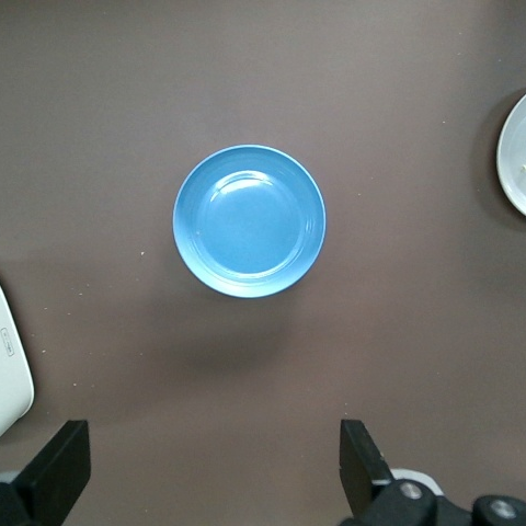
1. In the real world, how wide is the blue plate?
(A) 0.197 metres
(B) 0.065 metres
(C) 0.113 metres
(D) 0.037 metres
(A)
